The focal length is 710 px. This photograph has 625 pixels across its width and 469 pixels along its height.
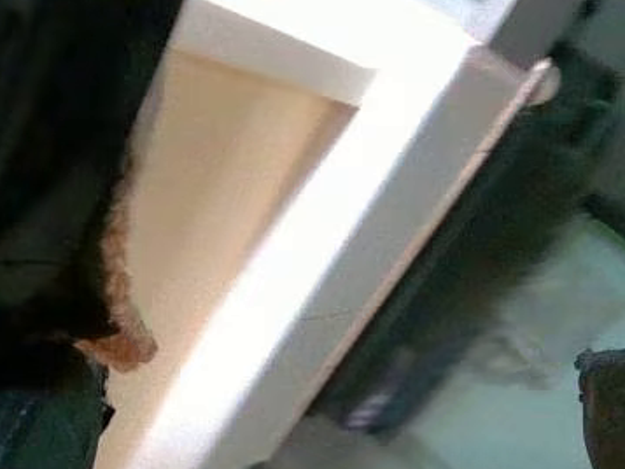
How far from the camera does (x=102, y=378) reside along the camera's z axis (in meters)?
0.09

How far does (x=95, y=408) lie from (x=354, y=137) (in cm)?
60.7

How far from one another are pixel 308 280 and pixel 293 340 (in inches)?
2.90

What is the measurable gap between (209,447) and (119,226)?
2.382ft

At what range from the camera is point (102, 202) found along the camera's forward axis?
80 mm

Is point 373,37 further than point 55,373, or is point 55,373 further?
point 373,37

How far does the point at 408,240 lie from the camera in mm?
783

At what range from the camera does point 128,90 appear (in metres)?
0.07

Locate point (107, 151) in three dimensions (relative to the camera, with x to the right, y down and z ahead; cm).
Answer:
(-2.2, -0.9, 7.7)

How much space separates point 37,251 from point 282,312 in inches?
25.65

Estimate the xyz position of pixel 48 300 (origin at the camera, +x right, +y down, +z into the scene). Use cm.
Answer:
(-3.0, 0.8, 8.0)

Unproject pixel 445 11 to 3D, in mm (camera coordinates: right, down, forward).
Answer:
(123, -205, 681)

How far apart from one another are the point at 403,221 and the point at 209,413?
11.62 inches

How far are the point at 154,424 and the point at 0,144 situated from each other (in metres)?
0.77

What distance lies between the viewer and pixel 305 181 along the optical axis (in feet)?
2.30

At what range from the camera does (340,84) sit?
2.079 feet

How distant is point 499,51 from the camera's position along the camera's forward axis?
686mm

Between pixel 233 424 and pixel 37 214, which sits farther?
pixel 233 424

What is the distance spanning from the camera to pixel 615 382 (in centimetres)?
9.0

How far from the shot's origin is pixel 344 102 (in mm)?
651
